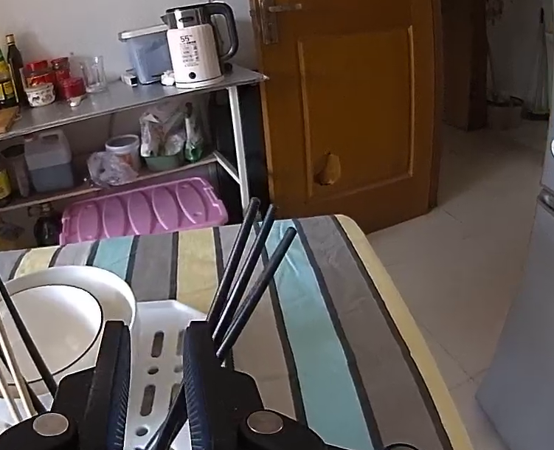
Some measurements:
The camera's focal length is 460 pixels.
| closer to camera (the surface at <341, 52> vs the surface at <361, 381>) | the surface at <361, 381> |
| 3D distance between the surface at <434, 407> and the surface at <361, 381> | 0.07 meters |
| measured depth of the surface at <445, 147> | 2.74 meters |
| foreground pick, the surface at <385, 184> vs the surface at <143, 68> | the surface at <143, 68> |
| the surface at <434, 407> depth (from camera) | 0.33 meters |
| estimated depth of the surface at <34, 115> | 1.21 meters |
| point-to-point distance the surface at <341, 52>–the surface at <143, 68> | 0.68 meters |
